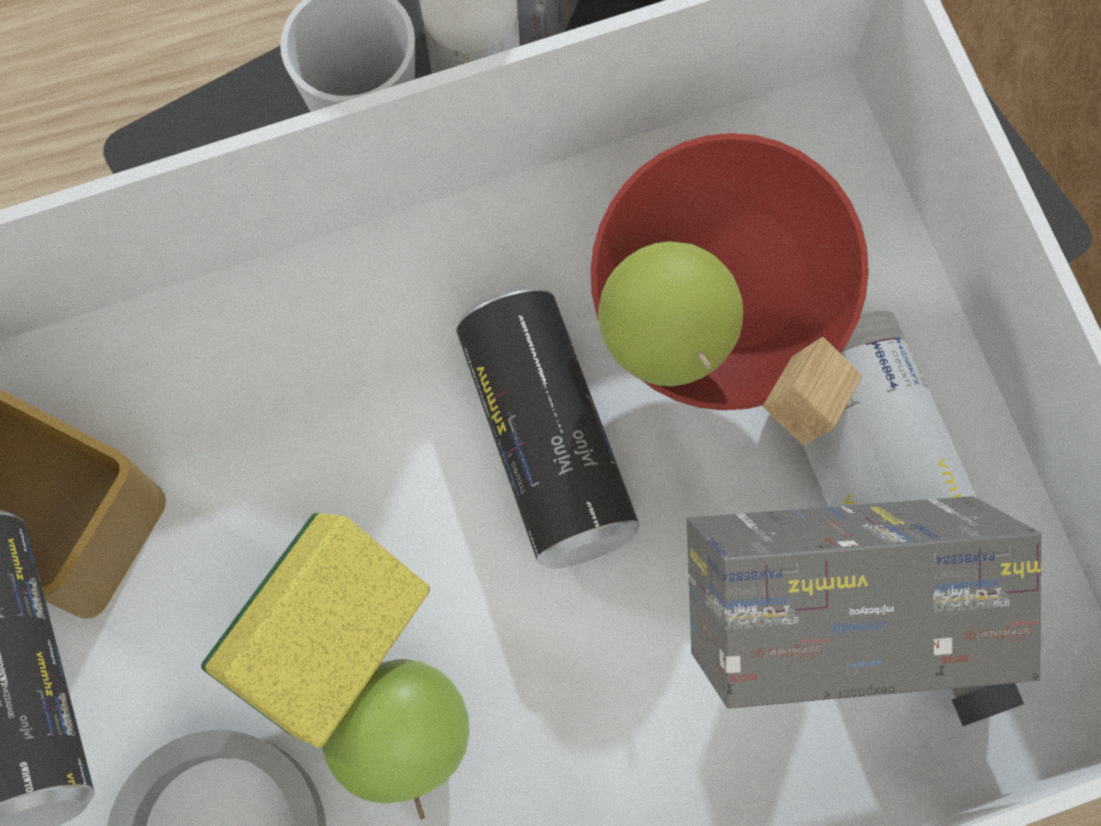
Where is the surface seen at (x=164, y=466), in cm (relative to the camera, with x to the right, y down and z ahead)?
(-19.8, 2.8, 75.6)

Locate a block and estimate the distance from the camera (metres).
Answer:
(813, 391), 0.645 metres

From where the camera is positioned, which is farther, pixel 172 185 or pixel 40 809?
pixel 172 185

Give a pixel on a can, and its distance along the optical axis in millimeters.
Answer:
(546,428), 705 millimeters

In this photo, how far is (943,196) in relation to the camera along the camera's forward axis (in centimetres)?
75.1

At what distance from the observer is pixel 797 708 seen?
2.354ft

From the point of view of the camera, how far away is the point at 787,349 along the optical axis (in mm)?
710

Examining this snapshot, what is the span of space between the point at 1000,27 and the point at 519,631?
1015 millimetres

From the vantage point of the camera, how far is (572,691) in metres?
0.72

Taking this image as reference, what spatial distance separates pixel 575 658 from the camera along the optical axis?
0.73m

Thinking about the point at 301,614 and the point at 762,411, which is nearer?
the point at 301,614

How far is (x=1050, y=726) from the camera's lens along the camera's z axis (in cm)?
71.4

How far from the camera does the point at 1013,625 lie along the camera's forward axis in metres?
0.60

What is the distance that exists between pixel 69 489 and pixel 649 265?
0.32 metres

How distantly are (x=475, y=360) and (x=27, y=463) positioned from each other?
0.781 ft

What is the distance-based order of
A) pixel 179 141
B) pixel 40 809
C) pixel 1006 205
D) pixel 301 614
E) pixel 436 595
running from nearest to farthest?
pixel 40 809
pixel 301 614
pixel 1006 205
pixel 436 595
pixel 179 141

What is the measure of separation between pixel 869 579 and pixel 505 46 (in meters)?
0.33

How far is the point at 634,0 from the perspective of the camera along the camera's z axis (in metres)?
0.83

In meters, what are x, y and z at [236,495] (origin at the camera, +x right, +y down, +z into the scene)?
(-0.160, 0.042, 0.752)
